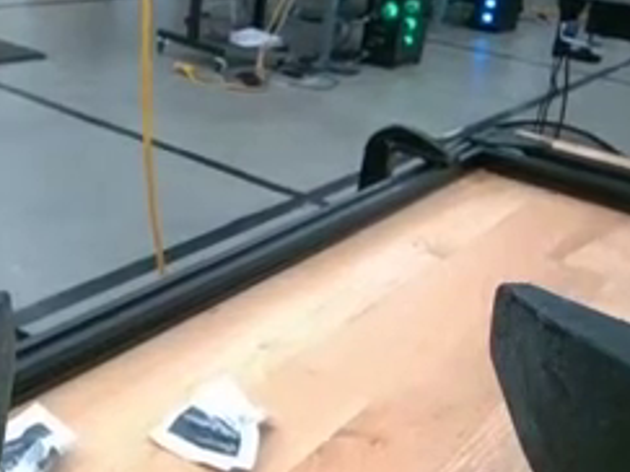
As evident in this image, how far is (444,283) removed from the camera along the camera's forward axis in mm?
568

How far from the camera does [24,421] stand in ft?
1.185

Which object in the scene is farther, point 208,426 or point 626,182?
point 626,182

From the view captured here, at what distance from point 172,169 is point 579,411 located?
2443mm

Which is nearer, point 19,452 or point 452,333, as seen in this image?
point 19,452

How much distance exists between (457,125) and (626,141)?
0.575 m

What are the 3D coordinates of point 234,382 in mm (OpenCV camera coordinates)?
(-42, 73, 427)

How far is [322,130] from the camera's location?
3.004m

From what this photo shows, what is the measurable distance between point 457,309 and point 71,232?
5.427ft

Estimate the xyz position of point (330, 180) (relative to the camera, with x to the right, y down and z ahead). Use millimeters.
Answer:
(36, -172, 2590)

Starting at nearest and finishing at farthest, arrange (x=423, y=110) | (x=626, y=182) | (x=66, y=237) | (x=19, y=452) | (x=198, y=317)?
(x=19, y=452)
(x=198, y=317)
(x=626, y=182)
(x=66, y=237)
(x=423, y=110)

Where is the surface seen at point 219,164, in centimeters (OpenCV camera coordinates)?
(-30.3, -22.1, 258.1)

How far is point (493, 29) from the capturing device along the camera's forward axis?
476.9 cm

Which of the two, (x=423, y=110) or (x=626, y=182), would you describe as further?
(x=423, y=110)

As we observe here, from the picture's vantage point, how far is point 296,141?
287.5 cm

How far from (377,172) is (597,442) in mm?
694

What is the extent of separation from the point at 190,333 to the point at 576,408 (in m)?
0.378

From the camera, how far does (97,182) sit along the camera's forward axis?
2335mm

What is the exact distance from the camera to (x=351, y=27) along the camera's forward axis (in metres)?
3.891

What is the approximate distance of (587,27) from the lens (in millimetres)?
1138

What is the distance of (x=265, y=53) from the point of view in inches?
136.37

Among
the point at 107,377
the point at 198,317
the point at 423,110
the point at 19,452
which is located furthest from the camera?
the point at 423,110

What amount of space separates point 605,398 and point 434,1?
436.8cm
